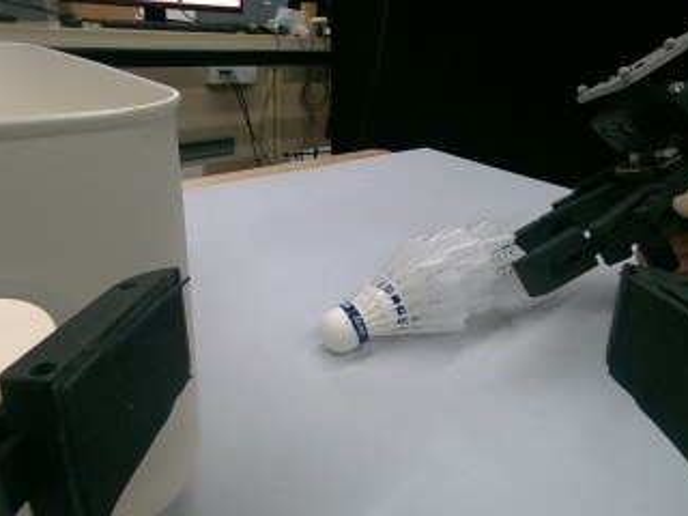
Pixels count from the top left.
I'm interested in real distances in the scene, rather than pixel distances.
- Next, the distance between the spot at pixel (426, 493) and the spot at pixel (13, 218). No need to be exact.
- Estimated: 7 inches.
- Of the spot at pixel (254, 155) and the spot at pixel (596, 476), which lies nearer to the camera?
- The spot at pixel (596, 476) is nearer.
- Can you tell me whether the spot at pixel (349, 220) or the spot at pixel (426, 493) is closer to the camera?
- Pretty sure it's the spot at pixel (426, 493).
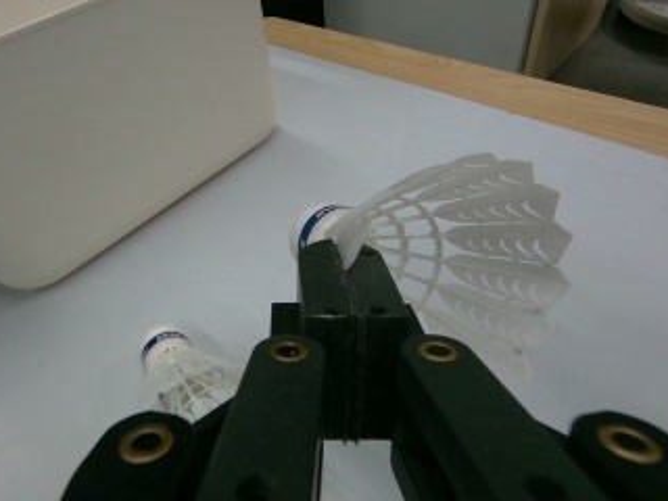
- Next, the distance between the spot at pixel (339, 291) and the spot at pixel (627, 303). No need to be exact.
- Estimated: 9 inches.
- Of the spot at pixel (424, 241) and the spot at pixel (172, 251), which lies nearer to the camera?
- The spot at pixel (424, 241) is nearer.
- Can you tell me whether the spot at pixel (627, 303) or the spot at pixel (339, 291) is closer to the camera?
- Pretty sure it's the spot at pixel (339, 291).
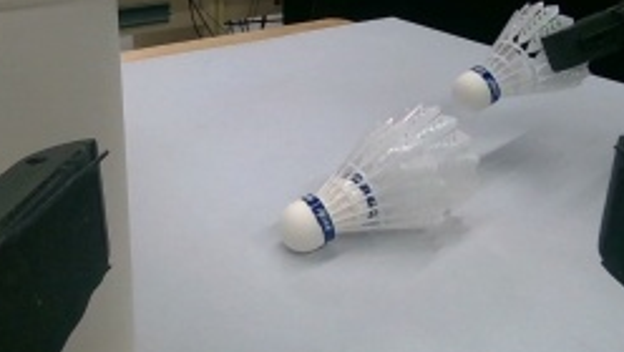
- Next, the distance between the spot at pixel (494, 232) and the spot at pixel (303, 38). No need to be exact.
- Estimated: 15 inches.
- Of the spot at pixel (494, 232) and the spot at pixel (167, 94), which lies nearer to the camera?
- The spot at pixel (494, 232) is nearer.
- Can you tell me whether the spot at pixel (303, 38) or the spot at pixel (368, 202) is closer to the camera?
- Pretty sure it's the spot at pixel (368, 202).
